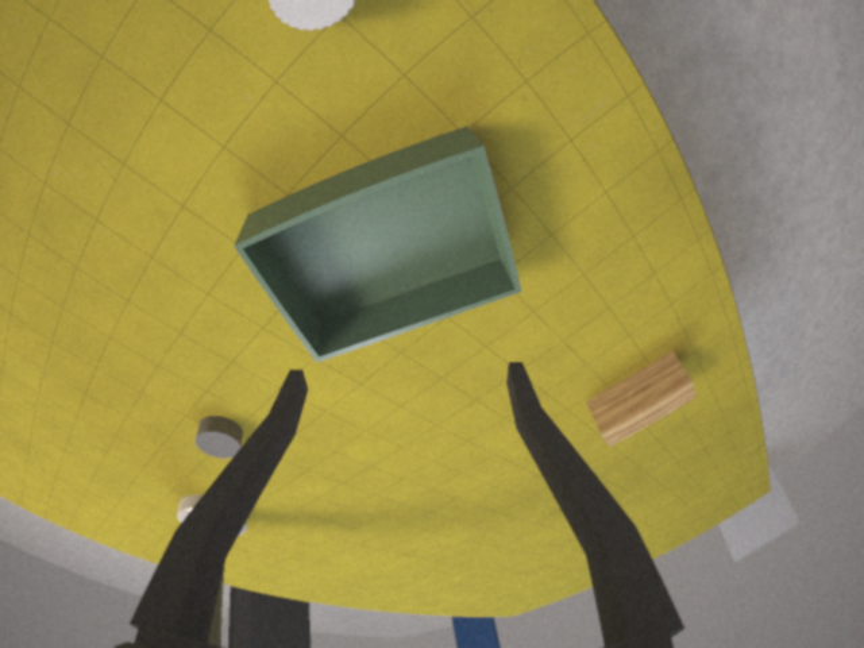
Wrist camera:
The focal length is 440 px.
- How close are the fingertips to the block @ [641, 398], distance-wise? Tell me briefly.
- About 31.8 cm.
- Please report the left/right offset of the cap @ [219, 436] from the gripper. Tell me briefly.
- That's 17.3 cm left.
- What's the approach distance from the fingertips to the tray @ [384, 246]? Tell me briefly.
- Around 14.0 cm to go.
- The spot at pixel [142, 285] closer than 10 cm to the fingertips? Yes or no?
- No
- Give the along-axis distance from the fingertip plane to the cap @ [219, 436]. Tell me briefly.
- Around 12.5 cm forward.
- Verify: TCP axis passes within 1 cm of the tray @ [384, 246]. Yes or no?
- No
